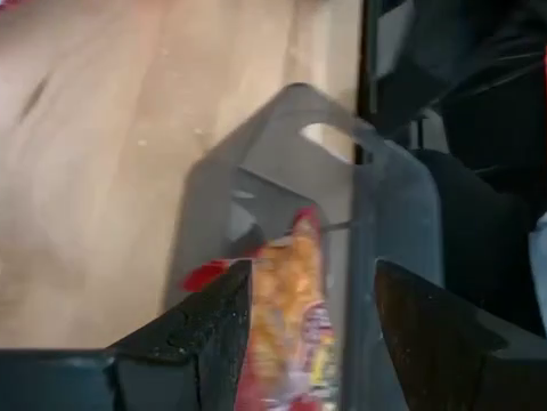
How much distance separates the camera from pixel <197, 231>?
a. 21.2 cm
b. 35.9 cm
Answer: a
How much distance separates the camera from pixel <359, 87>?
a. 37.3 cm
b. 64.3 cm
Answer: a
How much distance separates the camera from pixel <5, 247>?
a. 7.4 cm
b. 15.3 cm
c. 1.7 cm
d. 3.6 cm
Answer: b
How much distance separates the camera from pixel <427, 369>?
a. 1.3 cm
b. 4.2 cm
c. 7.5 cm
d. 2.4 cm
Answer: c
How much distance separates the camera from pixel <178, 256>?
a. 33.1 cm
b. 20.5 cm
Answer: b
